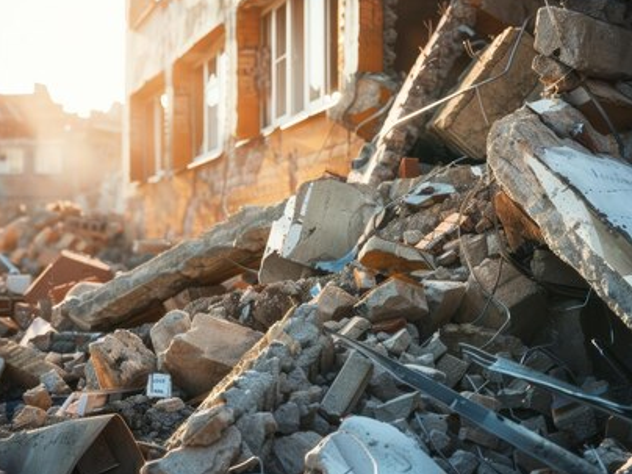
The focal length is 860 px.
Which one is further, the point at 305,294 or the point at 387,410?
the point at 305,294

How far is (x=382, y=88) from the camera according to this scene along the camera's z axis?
7399mm

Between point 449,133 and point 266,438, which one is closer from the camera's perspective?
point 266,438

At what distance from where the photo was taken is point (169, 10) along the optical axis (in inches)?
554

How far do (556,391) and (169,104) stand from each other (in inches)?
462

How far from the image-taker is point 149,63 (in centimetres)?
1532

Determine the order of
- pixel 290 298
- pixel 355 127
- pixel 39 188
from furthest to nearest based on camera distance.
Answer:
1. pixel 39 188
2. pixel 355 127
3. pixel 290 298

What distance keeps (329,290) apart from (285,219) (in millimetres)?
1418

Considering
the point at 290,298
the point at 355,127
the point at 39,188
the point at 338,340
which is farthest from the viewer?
the point at 39,188

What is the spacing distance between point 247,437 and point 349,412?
19.1 inches

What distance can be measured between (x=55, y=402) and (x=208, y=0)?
8623 millimetres

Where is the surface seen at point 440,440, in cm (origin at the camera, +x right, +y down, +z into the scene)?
(45, 74, 314)

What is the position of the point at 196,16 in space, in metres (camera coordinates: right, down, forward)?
(-1.75, -3.23, 12.60)

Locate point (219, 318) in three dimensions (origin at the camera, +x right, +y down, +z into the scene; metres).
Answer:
(-0.50, 0.43, 4.51)

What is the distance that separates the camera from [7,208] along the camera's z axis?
34.3 m

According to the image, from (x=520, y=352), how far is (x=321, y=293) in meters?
0.98

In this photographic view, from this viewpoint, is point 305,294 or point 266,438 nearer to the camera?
point 266,438

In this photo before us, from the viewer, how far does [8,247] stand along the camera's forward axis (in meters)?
18.2

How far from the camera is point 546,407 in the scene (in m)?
3.41

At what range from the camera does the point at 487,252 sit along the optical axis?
14.3 feet

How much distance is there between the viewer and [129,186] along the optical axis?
1712cm

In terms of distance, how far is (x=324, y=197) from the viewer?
5498 millimetres

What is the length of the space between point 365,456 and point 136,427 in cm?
138
